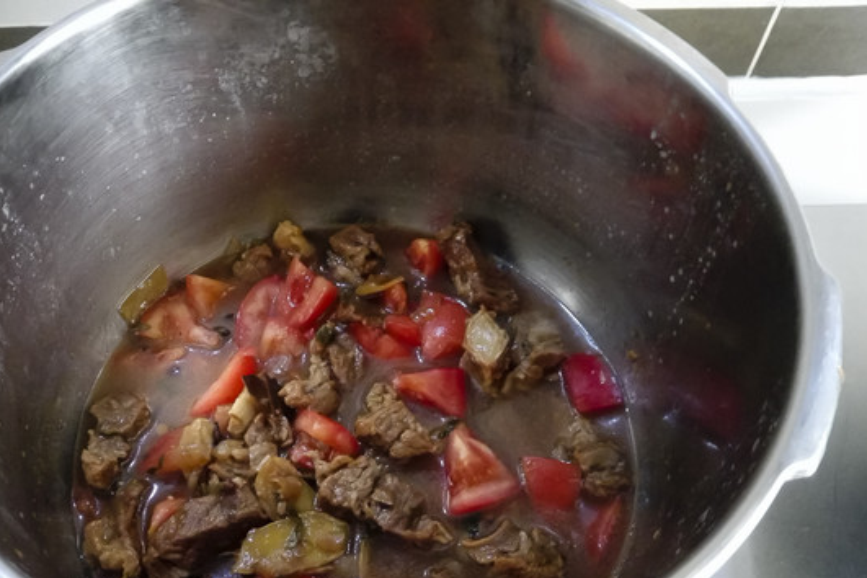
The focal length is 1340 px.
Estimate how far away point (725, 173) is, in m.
0.429
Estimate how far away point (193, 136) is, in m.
0.501
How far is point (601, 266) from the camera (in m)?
0.514
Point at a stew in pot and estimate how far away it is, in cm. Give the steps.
Pixel: (358, 457)
Endpoints: (84, 443), (627, 472)
Size in the image = √((627 - 84)² + (472 - 443)²) = 544 px
Actual size ≈ 19.5 cm
Distance from the camera = focal length · actual size / size in the image = 1340 · 19.5 / 544 = 48.0 cm
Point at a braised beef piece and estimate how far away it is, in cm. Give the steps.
Pixel: (377, 500)
Endpoints: (317, 466), (453, 539)
Size in the image = √((453 - 317)² + (539 - 466)²) = 154 px
Actual size ≈ 5.3 cm
Distance from the camera = focal length · actual size / size in the image = 1340 · 5.3 / 154 = 46.1 cm
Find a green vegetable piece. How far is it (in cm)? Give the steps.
Pixel: (293, 546)
Endpoints: (235, 562), (346, 531)
Size in the image = √((346 - 235)² + (562 - 531)²) = 115 px
Actual size ≈ 3.9 cm
Distance from the camera = focal length · actual size / size in the image = 1340 · 3.9 / 115 = 45.4 cm
